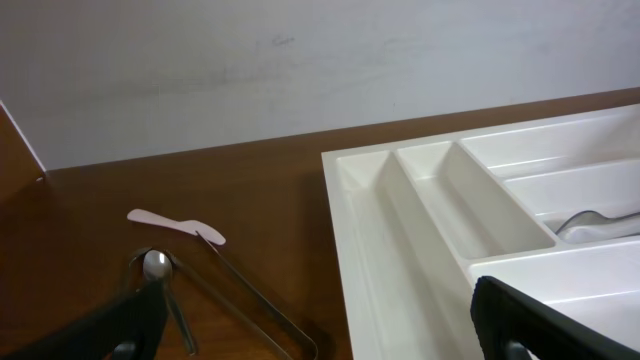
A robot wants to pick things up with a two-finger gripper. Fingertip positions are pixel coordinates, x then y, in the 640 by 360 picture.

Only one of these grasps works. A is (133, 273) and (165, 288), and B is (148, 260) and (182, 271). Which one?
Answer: B

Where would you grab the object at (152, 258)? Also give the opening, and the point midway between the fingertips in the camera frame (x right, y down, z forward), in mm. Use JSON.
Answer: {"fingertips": [[149, 285], [170, 254]], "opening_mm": 44, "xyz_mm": [-177, 98, 355]}

